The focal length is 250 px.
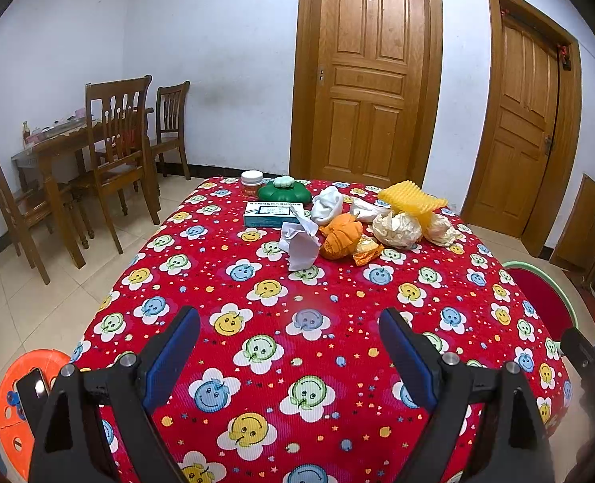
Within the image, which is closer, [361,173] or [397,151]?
[397,151]

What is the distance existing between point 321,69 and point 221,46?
0.799m

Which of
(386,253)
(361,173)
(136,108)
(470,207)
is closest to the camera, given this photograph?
(386,253)

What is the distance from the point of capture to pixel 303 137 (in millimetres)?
1713

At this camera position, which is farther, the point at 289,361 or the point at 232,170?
the point at 232,170

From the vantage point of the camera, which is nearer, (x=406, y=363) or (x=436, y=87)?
(x=406, y=363)

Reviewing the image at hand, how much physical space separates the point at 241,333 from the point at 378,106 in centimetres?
180.7

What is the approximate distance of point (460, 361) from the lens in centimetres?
6.5

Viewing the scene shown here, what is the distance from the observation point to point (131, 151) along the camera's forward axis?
3.469 feet

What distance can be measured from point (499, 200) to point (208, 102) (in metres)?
2.534

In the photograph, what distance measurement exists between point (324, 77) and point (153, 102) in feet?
5.307

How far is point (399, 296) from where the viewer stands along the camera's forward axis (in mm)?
248

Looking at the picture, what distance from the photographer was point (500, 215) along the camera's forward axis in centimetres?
155.8

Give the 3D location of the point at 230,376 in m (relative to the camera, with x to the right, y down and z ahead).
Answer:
(-0.052, 0.106, 0.167)

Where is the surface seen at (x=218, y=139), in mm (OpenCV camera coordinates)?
(-654, -845, 1840)

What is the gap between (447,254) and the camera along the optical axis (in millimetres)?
323

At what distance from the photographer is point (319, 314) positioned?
22.8 centimetres

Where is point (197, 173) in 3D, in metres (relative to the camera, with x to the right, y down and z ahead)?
(-0.920, -0.630, 2.073)

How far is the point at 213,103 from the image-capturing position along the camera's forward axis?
1.667 metres

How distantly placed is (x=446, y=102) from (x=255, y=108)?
1.346 m

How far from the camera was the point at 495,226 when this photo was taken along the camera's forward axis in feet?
5.306

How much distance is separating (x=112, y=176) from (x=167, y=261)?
1136mm

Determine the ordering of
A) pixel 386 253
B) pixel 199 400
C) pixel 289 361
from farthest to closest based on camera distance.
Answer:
1. pixel 386 253
2. pixel 289 361
3. pixel 199 400
